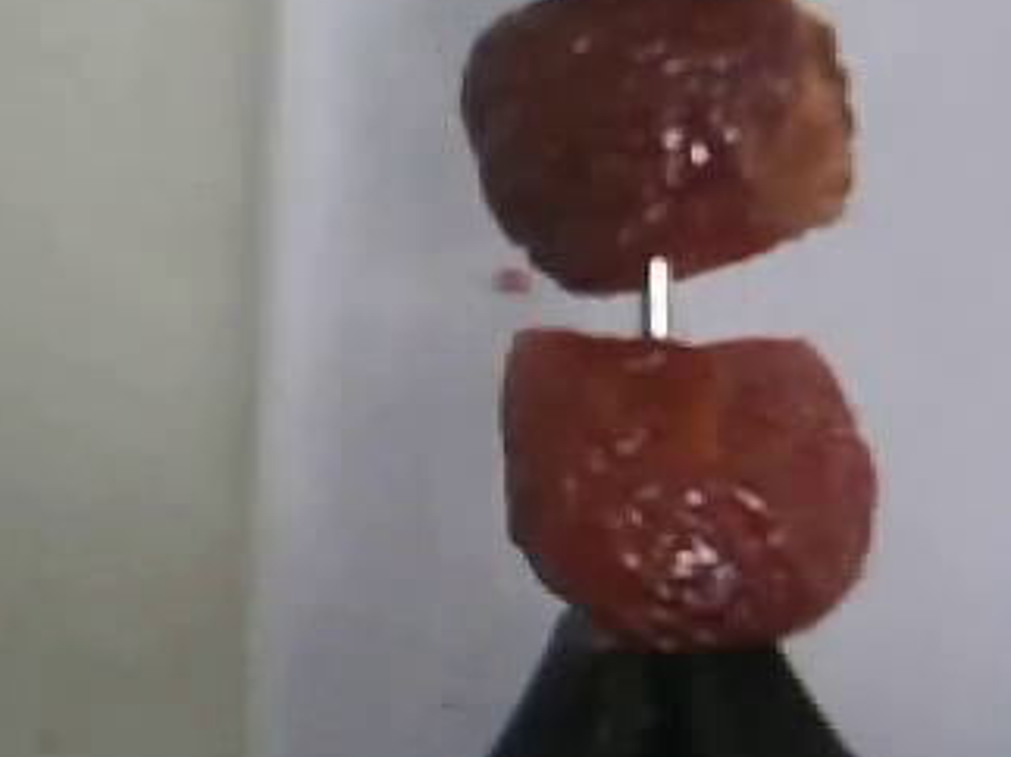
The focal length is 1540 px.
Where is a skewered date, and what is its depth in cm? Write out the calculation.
Pixel: (693, 486)
Opposite edges: (508, 487), (874, 499)
Apparent span = √((874 - 508)² + (499 - 487)²) = 366 px
Real span ≈ 2.5 cm
Distance from the camera = focal length × real span / apparent span = 1540 × 2.5 / 366 = 10.5 cm
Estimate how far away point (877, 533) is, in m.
0.147
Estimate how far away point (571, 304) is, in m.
0.169
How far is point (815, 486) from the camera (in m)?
0.103
